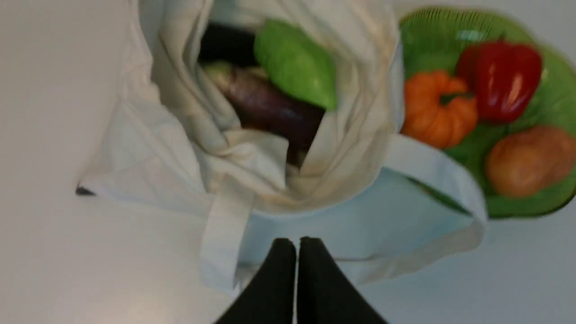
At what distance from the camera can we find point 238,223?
0.244 m

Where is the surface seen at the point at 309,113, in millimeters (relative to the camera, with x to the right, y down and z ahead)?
(16, -43, 325)

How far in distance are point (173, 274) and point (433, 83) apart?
0.293 metres

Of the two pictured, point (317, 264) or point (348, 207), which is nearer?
point (317, 264)

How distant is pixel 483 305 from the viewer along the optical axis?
397 millimetres

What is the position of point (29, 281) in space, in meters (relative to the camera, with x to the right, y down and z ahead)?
(-0.210, 0.092, 0.329)

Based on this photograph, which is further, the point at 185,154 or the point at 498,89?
the point at 498,89

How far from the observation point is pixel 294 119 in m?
0.323

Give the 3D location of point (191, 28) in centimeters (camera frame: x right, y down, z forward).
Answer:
(-7.0, -9.8, 28.9)

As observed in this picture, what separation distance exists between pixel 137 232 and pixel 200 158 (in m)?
0.137

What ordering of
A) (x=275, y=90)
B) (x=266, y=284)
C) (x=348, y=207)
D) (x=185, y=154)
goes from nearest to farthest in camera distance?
(x=266, y=284) < (x=185, y=154) < (x=275, y=90) < (x=348, y=207)

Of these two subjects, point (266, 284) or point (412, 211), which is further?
point (412, 211)

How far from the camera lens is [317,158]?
32.2 centimetres

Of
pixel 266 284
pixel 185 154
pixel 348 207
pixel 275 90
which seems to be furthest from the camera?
pixel 348 207

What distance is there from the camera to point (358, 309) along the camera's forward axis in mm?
79

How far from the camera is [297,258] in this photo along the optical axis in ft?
0.343

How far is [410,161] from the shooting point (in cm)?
26.1

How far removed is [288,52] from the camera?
1.011 feet

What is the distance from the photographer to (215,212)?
0.244 meters

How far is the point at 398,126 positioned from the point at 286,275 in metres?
0.217

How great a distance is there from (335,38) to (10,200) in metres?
0.301

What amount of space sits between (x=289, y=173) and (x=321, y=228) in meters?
0.089

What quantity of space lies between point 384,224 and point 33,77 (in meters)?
0.359
